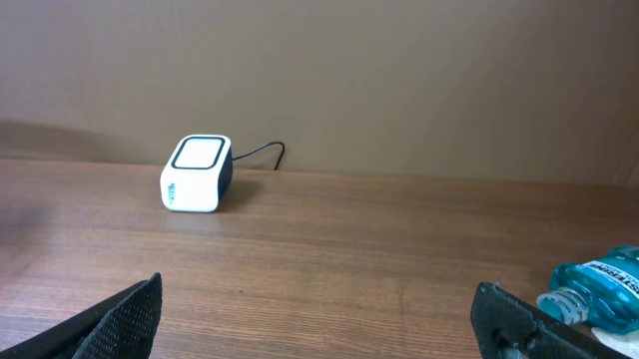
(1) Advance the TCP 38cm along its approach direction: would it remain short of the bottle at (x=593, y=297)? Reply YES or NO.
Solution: NO
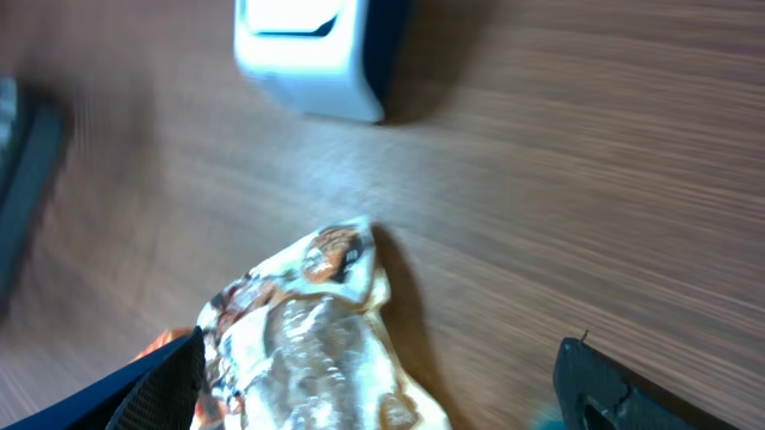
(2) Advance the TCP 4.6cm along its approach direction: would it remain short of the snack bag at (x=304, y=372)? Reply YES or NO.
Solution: YES
